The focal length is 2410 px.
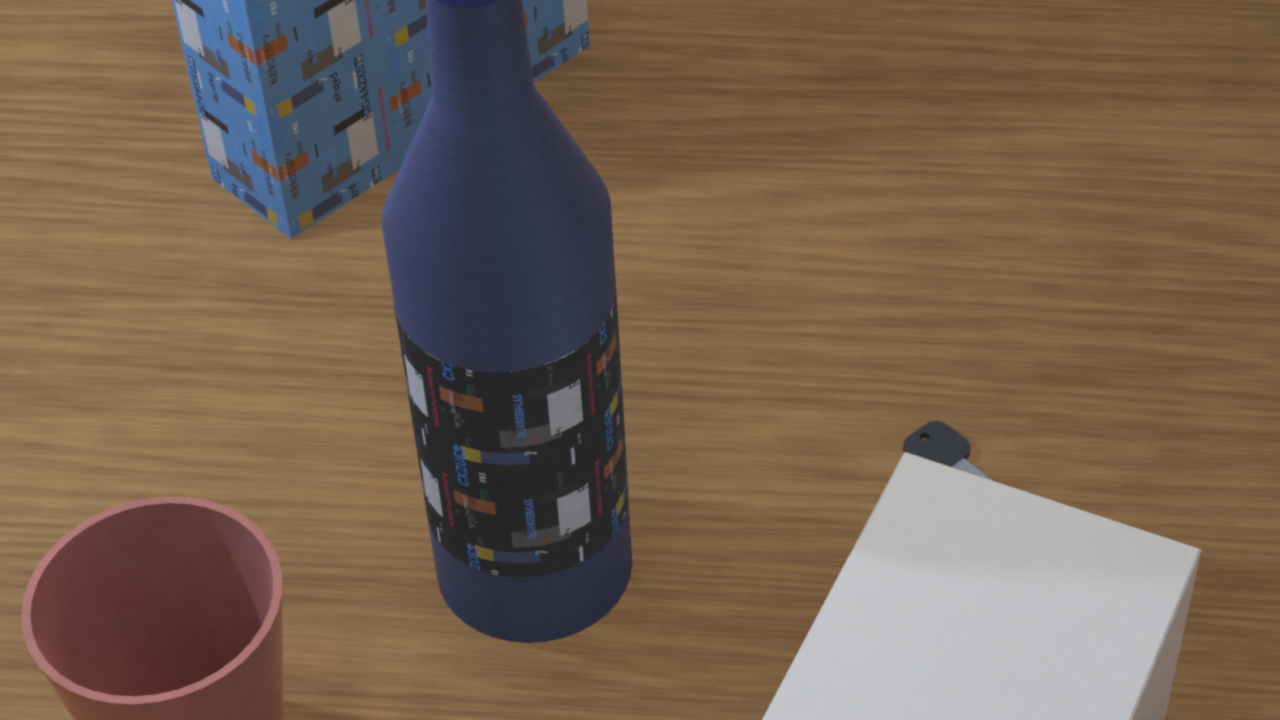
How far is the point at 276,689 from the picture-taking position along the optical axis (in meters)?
0.830

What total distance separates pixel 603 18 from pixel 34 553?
389 mm

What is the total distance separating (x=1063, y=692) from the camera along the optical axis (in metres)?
0.762

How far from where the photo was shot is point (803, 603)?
0.913m

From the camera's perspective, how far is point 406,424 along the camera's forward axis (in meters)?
0.982

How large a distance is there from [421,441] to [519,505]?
4.2cm

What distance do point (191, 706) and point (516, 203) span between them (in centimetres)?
19.7

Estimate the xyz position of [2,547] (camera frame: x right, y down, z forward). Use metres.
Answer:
(-0.250, 0.074, 0.945)

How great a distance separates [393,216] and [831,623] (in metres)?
0.194

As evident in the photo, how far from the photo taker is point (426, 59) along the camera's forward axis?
3.479ft

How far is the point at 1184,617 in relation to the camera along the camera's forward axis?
81.9 centimetres

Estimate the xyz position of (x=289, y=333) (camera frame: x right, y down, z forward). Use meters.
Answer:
(-0.148, -0.011, 1.020)

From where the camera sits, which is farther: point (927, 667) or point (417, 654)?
point (417, 654)

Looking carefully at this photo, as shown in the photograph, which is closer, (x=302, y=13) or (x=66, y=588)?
(x=66, y=588)

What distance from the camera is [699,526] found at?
0.940m

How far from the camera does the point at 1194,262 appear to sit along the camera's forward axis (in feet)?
3.379

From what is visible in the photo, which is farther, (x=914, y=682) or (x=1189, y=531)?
(x=1189, y=531)
